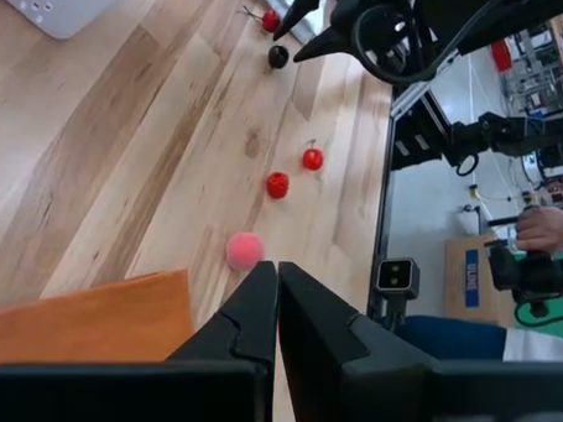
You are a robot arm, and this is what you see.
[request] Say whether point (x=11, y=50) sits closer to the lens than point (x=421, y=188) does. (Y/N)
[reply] Y
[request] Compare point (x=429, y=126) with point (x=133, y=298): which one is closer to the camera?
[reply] Point (x=133, y=298)
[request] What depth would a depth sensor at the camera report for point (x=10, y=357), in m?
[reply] 0.197 m
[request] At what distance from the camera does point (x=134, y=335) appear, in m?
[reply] 0.254 m
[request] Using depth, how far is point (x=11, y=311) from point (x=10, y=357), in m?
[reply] 0.024 m
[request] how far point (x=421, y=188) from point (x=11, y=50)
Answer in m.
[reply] 3.391 m
